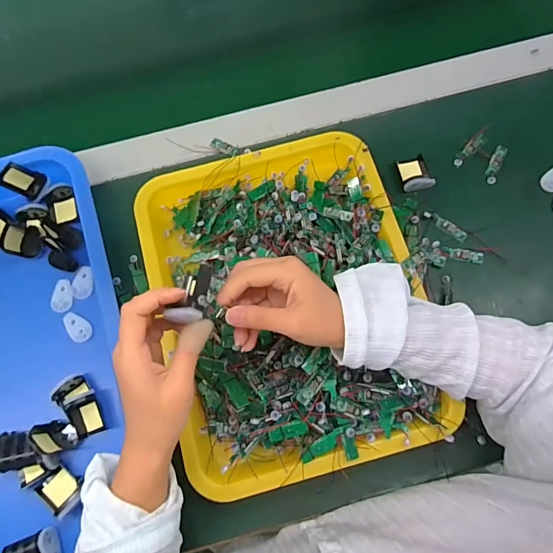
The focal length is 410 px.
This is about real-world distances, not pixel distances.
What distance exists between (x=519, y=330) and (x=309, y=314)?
186 mm

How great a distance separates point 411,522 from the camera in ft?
0.981

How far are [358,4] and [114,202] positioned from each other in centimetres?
137.2

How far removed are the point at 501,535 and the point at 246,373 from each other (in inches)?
8.73

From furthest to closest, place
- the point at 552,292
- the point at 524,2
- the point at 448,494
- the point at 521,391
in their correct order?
the point at 524,2 > the point at 552,292 > the point at 521,391 > the point at 448,494

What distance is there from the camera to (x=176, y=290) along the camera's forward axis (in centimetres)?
29.1

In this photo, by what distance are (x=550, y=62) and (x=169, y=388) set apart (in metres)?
0.585

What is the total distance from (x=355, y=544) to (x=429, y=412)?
137 mm

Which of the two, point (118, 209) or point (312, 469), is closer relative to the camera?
point (312, 469)

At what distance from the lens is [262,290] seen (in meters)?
0.346

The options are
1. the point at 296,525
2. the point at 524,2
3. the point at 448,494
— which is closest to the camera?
the point at 448,494

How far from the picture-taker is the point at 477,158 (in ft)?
1.592

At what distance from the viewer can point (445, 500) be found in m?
0.299

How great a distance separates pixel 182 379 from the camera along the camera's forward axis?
0.296m

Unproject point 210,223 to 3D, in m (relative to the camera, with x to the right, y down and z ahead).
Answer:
(-0.071, -0.057, 0.445)

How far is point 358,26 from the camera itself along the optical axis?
1.491 metres

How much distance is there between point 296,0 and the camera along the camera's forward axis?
4.702 ft

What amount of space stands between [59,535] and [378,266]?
0.375m

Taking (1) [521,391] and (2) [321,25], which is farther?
(2) [321,25]

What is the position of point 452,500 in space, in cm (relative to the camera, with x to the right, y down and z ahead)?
(12.4, 15.8, 29.5)

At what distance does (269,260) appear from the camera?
1.073ft

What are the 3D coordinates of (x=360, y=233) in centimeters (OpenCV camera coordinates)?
(8.5, -4.4, 42.2)
